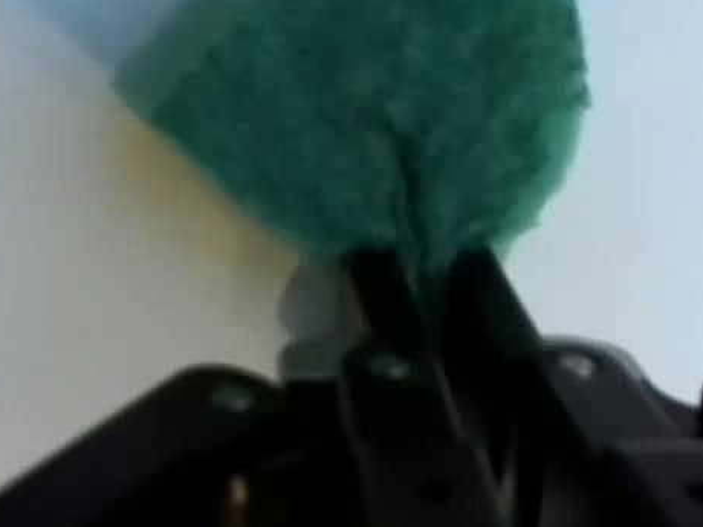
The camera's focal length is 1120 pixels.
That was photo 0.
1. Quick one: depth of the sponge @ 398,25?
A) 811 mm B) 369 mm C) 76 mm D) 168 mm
D)
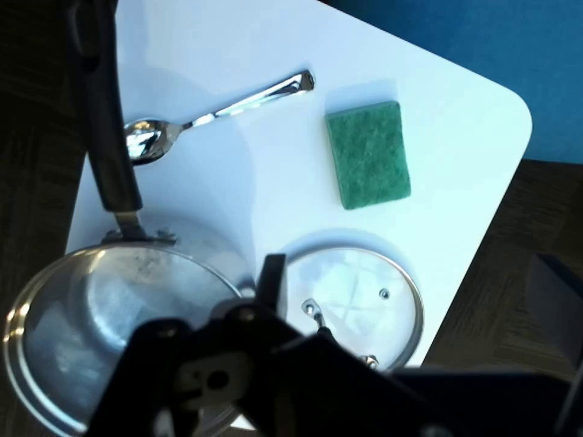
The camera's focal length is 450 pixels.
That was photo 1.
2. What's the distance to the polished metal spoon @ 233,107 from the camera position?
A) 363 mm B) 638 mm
A)
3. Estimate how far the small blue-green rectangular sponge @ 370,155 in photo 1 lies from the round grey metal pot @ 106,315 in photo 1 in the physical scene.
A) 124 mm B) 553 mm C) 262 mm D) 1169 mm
C)
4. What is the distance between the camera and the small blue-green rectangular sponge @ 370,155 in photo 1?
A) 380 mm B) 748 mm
A)
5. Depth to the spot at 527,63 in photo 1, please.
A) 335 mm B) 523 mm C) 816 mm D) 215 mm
B)
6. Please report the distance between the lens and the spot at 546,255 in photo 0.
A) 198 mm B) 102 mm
A)
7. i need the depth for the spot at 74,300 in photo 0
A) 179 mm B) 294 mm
A)
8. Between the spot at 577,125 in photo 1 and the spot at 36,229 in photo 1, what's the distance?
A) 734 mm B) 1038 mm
B)
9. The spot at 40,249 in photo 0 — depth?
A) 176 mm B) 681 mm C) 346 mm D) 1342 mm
A)
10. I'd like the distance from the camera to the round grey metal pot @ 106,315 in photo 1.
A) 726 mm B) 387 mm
B)
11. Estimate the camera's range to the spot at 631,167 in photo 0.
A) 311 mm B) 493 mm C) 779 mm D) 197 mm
D)
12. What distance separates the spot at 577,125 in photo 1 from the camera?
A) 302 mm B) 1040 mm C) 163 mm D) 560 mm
D)
